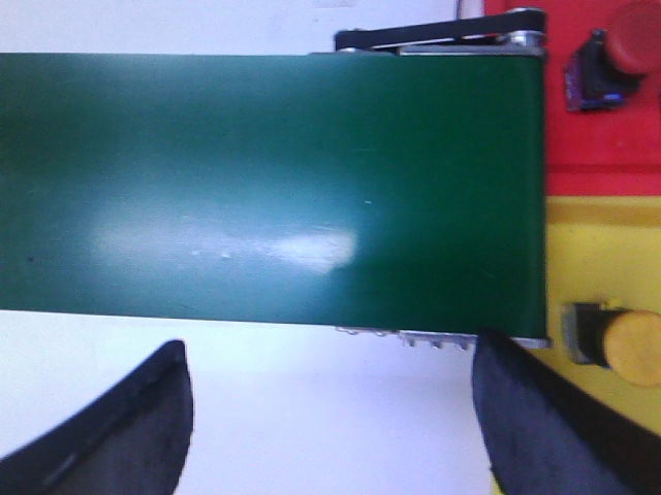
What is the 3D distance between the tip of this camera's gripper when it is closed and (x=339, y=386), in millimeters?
239

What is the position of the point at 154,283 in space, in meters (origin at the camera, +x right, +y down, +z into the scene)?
(-0.096, 0.027, 0.284)

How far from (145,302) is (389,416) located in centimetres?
17.5

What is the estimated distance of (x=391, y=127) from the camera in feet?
0.914

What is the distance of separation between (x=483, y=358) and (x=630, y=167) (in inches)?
11.18

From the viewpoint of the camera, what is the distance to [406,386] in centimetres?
34.2

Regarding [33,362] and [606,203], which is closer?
[606,203]

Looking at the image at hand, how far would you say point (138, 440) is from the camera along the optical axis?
86 millimetres

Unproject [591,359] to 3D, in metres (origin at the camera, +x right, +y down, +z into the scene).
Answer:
(0.156, 0.073, 0.303)

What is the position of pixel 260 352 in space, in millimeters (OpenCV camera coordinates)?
(-46, 80, 351)

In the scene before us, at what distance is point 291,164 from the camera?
282mm

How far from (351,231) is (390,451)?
6.33 inches

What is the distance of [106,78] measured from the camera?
11.46 inches

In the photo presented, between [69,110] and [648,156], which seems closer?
[69,110]

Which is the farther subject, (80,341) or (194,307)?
(80,341)

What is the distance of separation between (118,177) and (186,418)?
0.698 ft

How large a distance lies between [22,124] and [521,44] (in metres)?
0.283

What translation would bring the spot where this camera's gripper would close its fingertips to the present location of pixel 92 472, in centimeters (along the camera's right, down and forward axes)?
(-3.5, 0.0, -4.7)

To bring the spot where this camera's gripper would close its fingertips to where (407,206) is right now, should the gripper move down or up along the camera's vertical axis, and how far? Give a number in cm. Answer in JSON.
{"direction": "up", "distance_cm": 4.8}

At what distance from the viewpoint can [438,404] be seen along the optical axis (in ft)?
1.113

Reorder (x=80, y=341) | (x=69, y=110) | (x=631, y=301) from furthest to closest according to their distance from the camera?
1. (x=80, y=341)
2. (x=631, y=301)
3. (x=69, y=110)

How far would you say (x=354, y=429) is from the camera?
34.3 centimetres

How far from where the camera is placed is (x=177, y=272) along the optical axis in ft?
0.930

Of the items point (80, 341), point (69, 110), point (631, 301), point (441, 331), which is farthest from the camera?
point (80, 341)

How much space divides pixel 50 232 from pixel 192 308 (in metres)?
0.093

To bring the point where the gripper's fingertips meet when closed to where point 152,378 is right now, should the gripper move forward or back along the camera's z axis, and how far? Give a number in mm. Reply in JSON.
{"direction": "back", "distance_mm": 23}

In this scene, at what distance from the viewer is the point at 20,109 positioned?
29.5 cm
